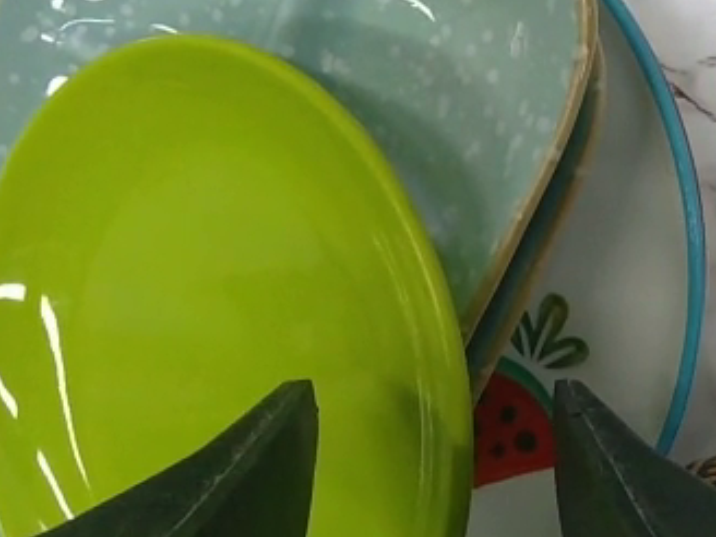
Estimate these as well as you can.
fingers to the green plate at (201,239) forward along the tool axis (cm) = 4.7
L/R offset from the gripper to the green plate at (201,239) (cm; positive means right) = -5.1
